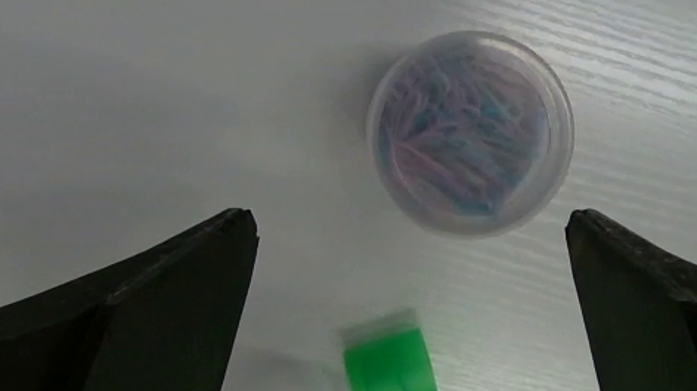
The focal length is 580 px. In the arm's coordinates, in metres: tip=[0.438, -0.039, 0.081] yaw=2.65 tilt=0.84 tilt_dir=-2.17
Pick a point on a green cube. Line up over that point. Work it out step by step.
Green cube: at (390, 368)
Spot straight below the gripper: (403, 207)
Error right in the picture ≈ -0.004 m
Error up in the picture ≈ -0.065 m
Picture right, in the arm's axes = (cos(yaw), sin(yaw)) = (cos(2.65), sin(2.65)) = (-0.882, 0.472)
Picture up, in the arm's axes = (-sin(yaw), cos(yaw)) = (-0.472, -0.882)
Move = error right × picture right + error up × picture up = -0.004 × (-0.882, 0.472) + (-0.065) × (-0.472, -0.882) = (0.034, 0.055) m
Goal = tip + move = (0.438, -0.039) + (0.034, 0.055) = (0.472, 0.016) m
Distance to move = √(0.034² + 0.055²) = 0.065 m
Lined up before the move (within 0.02 m)? 0.065 ≥ 0.02, so no
